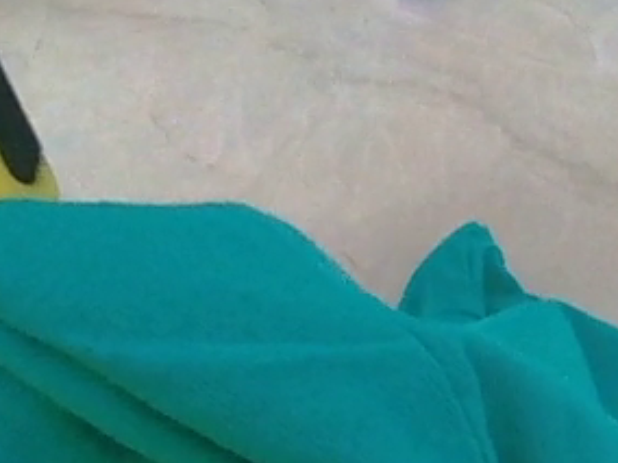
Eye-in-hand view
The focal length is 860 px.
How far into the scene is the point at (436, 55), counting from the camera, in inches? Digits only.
18.6

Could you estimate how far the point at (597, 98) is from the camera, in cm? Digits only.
43.1

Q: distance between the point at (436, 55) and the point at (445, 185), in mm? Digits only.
93

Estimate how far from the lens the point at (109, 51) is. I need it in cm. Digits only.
53.0

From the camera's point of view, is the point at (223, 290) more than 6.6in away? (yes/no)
no

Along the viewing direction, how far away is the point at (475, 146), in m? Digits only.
0.428

